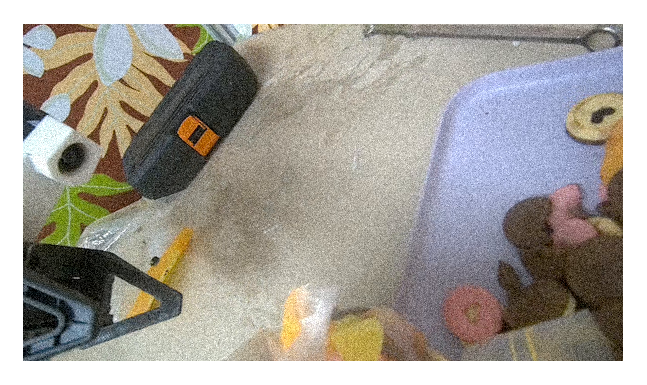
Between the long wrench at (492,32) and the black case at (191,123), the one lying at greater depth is the black case.
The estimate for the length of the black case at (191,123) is 235 millimeters.
